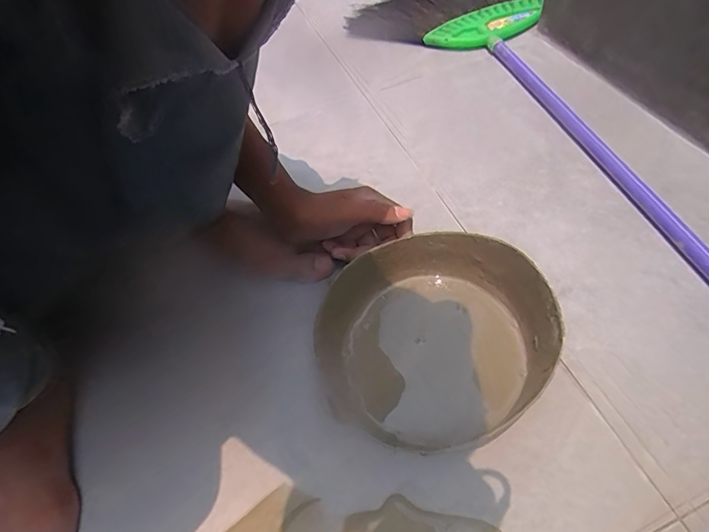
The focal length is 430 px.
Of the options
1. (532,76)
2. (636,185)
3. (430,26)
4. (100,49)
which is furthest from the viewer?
(430,26)

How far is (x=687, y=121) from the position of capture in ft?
1.62

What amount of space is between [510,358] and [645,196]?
240mm

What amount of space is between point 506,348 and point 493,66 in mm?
471

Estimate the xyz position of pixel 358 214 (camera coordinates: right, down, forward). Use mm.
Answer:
(5, -49, 413)

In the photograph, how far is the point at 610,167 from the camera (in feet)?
1.55

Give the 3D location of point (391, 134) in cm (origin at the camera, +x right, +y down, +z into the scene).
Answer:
(5.1, -17.4, 57.1)

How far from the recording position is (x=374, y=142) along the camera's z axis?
573mm

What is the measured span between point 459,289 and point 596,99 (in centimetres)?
38.6

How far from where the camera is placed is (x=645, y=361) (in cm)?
35.2

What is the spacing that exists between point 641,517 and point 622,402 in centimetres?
8.2

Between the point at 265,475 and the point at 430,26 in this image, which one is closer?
the point at 265,475

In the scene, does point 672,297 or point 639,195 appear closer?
point 672,297

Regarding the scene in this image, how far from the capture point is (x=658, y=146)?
1.679ft

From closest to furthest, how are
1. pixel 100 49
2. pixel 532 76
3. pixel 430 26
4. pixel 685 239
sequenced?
pixel 100 49 < pixel 685 239 < pixel 532 76 < pixel 430 26

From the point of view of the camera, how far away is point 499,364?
1.193 ft

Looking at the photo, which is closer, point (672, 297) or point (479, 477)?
point (479, 477)

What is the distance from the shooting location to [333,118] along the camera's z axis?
24.16 inches

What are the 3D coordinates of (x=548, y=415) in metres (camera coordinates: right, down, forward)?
(0.159, 0.122, 0.344)

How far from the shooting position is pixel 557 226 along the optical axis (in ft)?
1.47

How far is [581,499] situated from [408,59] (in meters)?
0.63

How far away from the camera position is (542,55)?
0.64 meters

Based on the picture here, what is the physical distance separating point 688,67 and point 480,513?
1.696 ft
